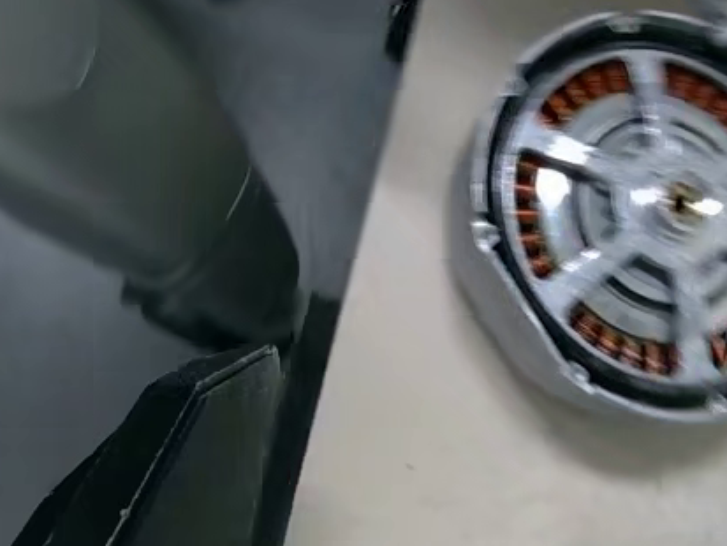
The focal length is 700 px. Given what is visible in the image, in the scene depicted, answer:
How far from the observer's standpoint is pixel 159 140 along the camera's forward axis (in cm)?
27.3

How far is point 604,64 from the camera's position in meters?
0.161

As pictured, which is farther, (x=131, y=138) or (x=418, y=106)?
(x=131, y=138)

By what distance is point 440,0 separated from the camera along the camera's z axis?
0.186 m

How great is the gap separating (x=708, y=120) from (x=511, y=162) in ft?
0.171

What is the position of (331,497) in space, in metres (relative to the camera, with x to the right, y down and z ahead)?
(-0.007, 0.050, 0.154)

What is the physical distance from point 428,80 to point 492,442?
0.305ft

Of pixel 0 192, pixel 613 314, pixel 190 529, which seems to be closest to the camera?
pixel 190 529

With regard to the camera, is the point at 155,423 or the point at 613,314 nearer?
the point at 155,423

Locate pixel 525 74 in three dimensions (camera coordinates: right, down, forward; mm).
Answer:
(37, -45, 156)

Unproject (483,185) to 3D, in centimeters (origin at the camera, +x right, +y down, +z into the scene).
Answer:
(2.6, -1.9, 15.2)

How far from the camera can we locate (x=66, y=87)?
22.9 centimetres

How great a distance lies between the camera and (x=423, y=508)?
15.7 cm

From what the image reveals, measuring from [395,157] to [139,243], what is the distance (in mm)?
161

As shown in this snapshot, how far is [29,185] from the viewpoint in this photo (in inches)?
9.60

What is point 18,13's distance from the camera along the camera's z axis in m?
0.215

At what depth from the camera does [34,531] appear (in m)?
0.064

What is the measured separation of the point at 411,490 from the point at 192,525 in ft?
0.309

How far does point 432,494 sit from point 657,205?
0.084m

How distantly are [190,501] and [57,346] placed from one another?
87.2 cm

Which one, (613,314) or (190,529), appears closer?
(190,529)

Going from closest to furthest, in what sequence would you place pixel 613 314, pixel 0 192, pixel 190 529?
pixel 190 529 < pixel 613 314 < pixel 0 192

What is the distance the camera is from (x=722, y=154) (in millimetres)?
159
